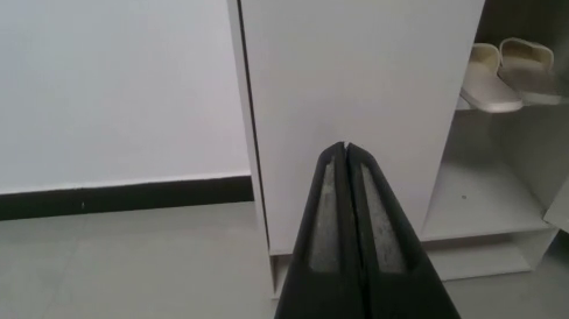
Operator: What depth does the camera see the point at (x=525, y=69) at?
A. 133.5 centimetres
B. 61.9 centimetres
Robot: B. 61.9 centimetres
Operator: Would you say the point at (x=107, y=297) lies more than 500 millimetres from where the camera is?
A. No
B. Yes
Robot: B. Yes
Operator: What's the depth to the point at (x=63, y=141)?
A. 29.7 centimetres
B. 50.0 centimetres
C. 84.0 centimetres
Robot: C. 84.0 centimetres
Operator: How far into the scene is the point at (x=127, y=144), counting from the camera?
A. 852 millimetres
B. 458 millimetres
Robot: A. 852 millimetres
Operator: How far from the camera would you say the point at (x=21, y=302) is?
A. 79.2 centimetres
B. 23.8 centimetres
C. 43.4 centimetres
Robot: A. 79.2 centimetres
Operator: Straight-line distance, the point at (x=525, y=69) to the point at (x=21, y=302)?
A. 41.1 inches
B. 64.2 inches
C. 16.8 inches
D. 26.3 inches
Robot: A. 41.1 inches
